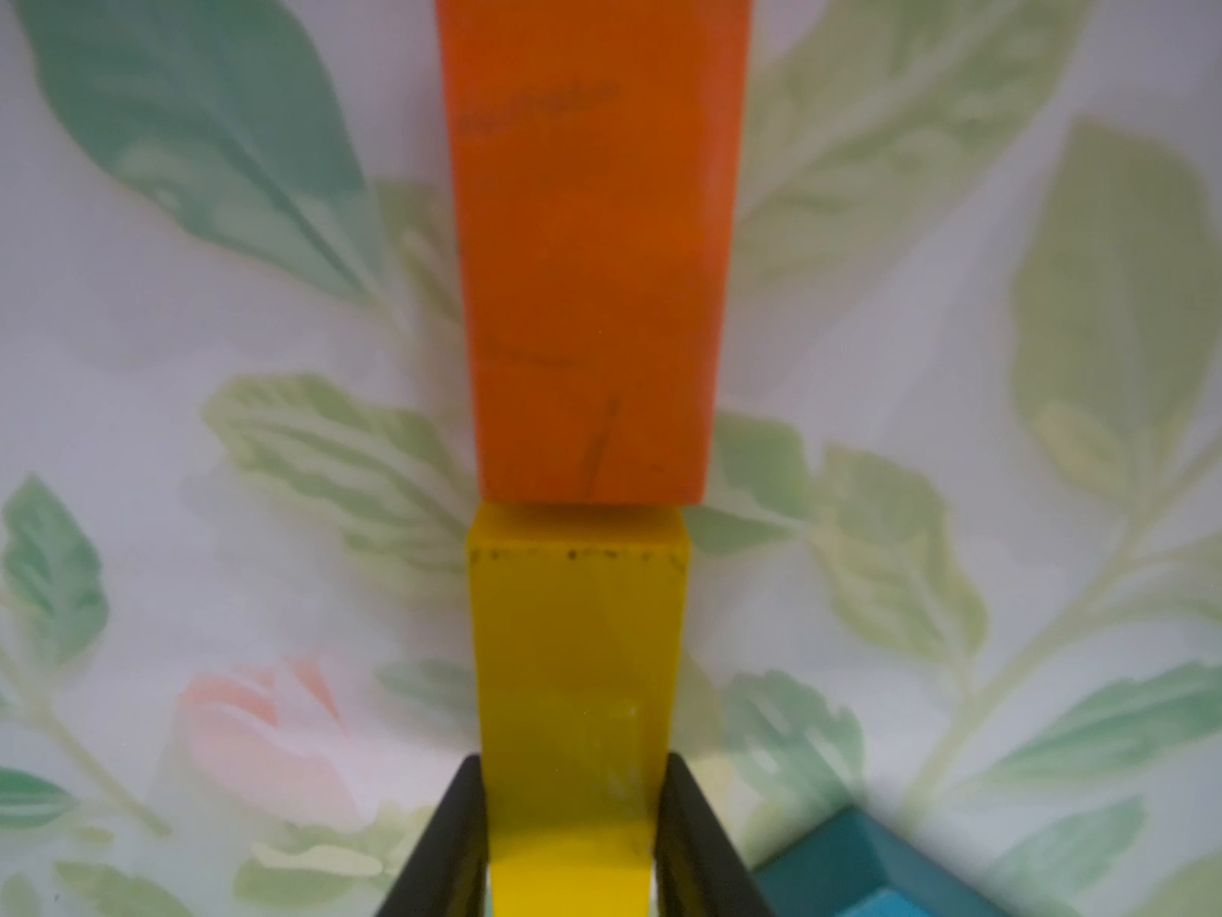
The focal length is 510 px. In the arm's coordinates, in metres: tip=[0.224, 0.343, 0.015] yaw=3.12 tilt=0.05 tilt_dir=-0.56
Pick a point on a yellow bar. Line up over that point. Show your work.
Yellow bar: pixel (577, 698)
Where the gripper would land: (577, 761)
Offset right in the image ≈ 0.000 m
Offset up in the image ≈ 0.026 m
Image right, in the arm's axes = (cos(yaw), sin(yaw)) = (cos(3.12), sin(3.12)) = (-1.000, 0.022)
Image up, in the arm's axes = (-sin(yaw), cos(yaw)) = (-0.022, -1.000)
Move = offset right × image right + offset up × image up = 0.000 × (-1.000, 0.022) + 0.026 × (-0.022, -1.000) = (-0.001, -0.026) m
New position = tip + move = (0.224, 0.343) + (-0.001, -0.026) = (0.223, 0.317) m
Distance to move = √((-0.001)² + (-0.026)²) = 0.026 m
Lined up to begin with (within 0.02 m)? 0.026 ≥ 0.02, so no
